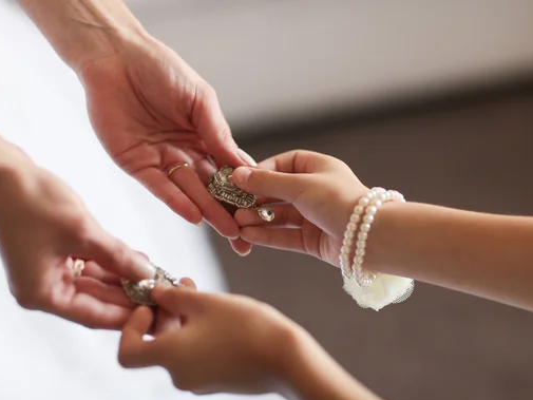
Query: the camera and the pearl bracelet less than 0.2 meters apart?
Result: No
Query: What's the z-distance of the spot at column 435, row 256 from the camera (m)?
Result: 0.559 meters
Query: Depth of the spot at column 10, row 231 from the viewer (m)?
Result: 0.528 meters
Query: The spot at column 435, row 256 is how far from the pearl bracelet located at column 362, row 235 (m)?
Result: 0.044 meters
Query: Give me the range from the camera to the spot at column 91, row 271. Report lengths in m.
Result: 0.555 meters
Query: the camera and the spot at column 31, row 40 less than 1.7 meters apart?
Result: Yes
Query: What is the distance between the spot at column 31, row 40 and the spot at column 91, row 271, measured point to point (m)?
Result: 0.277 meters
